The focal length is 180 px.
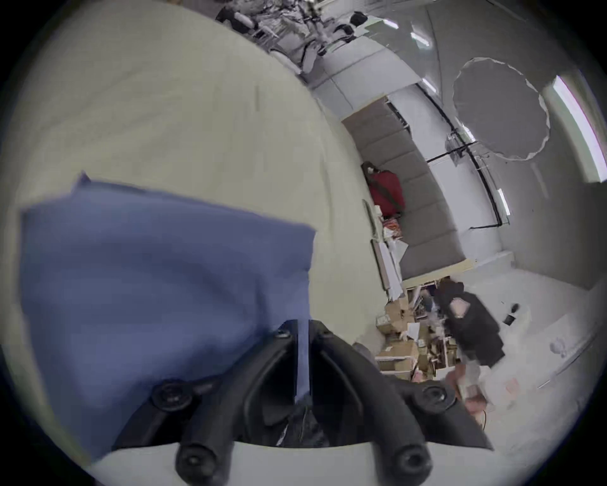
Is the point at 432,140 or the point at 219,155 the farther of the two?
the point at 432,140

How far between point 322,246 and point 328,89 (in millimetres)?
3356

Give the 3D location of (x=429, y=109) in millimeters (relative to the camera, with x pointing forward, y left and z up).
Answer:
(4462, -4770, 5088)

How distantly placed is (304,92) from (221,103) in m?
0.677

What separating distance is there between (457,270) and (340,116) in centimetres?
264.1

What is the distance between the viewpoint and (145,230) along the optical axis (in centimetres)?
8.2

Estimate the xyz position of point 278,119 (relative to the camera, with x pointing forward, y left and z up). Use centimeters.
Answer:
(30.6, 5.2, 25.1)

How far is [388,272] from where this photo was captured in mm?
585

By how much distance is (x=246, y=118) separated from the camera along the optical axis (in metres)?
0.225

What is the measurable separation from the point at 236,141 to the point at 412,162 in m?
0.960

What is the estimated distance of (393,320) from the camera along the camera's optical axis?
1646mm

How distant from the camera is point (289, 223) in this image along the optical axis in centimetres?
20.5

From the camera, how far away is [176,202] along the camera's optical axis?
107 millimetres

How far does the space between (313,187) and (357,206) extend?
254 mm

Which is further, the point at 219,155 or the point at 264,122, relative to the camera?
the point at 264,122

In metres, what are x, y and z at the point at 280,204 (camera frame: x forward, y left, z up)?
(0.226, 0.030, 0.050)

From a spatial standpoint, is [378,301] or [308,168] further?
[378,301]

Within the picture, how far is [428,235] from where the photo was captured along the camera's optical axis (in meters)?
0.767

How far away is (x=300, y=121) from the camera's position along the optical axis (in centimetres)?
40.9

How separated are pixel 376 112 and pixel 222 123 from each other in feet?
3.867

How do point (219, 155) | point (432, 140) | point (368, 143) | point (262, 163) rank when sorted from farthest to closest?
point (432, 140)
point (368, 143)
point (262, 163)
point (219, 155)

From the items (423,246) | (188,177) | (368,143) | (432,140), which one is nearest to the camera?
(188,177)

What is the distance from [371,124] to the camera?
3.085 feet
